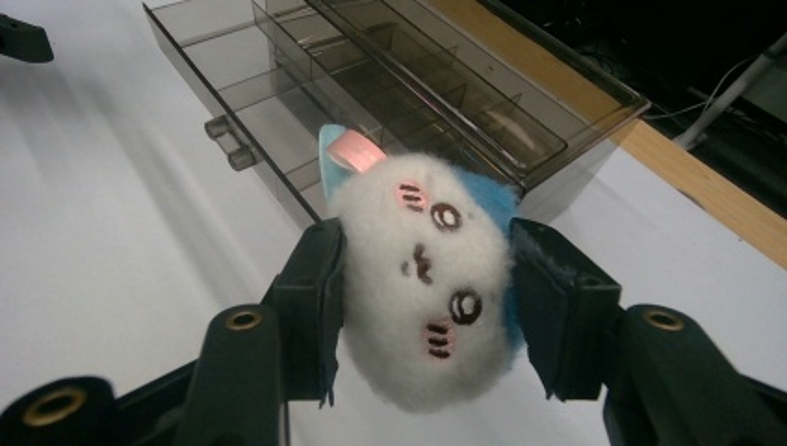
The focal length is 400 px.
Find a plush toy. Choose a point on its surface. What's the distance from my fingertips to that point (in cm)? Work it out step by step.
Where the fingertips would meet: pixel (424, 254), depth ~ 11.2 cm
Plush toy: pixel (433, 335), depth ~ 8.4 cm
Ahead = object depth - fingertip depth = 8.4 - 11.2 = -2.8 cm
Right of the fingertips ~ 0.0 cm
Down from the fingertips ~ 1.5 cm
Total distance = sqrt(ahead**2 + right**2 + down**2) = sqrt((-2.8)**2 + 0.0**2 + 1.5**2) = 3.2 cm
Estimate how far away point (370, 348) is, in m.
0.09
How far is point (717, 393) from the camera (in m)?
0.05
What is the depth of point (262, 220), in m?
0.28
